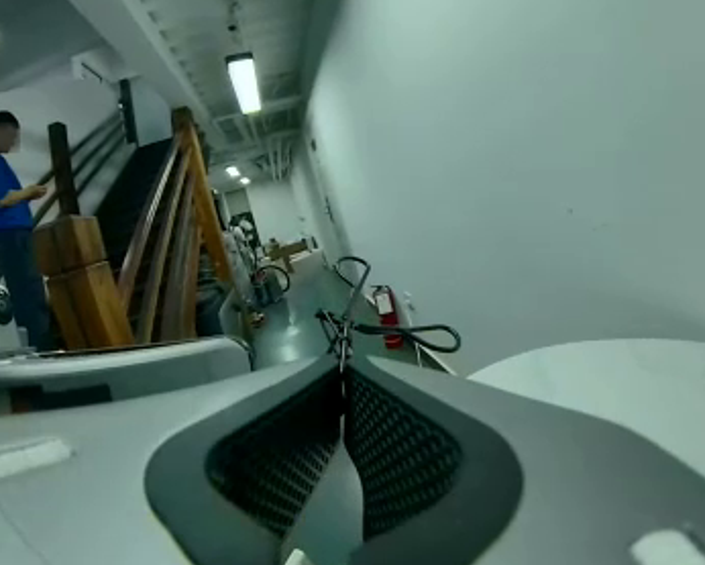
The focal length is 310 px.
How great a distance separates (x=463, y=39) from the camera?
1.999 feet

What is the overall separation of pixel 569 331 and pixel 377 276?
1729 millimetres

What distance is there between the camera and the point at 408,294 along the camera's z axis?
71.40 inches

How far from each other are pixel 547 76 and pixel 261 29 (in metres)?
2.241

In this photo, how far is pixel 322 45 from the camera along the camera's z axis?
5.476ft

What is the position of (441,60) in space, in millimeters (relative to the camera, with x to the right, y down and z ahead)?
(269, -633, 726)

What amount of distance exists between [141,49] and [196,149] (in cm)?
114.1

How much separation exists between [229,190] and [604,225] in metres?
4.676

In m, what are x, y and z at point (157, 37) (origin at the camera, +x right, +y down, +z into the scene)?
(-1.258, -1.479, 1.338)

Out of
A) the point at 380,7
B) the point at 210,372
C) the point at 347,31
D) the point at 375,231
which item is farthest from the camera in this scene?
the point at 375,231

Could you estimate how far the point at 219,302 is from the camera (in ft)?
6.939

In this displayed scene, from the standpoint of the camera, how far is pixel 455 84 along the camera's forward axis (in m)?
0.728

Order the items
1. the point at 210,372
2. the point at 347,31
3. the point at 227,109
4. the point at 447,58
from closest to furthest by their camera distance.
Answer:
the point at 210,372 → the point at 447,58 → the point at 347,31 → the point at 227,109

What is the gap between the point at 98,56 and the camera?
2719 millimetres

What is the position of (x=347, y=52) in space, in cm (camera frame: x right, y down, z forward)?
(-2.1, -121.0, 133.6)

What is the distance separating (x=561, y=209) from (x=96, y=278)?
1233 mm

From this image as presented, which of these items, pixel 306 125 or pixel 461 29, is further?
pixel 306 125

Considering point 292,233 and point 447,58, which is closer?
point 447,58

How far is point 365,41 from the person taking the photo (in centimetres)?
109.9

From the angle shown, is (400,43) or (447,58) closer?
(447,58)

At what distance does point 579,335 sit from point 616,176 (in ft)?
1.298

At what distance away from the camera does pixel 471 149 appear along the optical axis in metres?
0.794

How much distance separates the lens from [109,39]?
1050 mm
